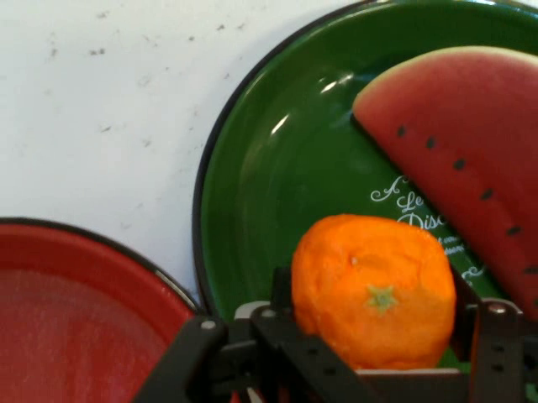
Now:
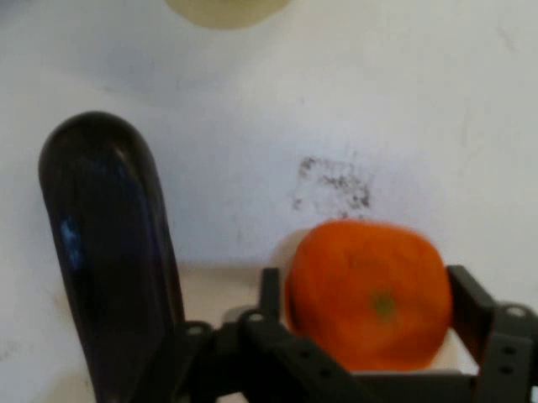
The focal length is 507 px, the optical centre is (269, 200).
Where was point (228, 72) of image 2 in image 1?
out of view
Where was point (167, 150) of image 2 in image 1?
out of view
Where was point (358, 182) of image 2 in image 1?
out of view
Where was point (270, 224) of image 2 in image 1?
out of view
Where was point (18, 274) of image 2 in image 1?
out of view
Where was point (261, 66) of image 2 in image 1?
out of view
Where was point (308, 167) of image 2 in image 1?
out of view
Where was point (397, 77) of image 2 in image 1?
out of view
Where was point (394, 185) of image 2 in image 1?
out of view
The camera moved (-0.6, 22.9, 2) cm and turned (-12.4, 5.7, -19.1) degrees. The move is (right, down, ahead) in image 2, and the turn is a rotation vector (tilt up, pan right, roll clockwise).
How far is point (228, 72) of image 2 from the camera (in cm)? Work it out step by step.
Match in image 1: out of view, so can't triangulate
Estimated depth ≈ 22.1 cm
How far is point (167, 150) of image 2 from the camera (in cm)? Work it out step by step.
Match in image 1: out of view, so can't triangulate
Estimated depth ≈ 21.6 cm
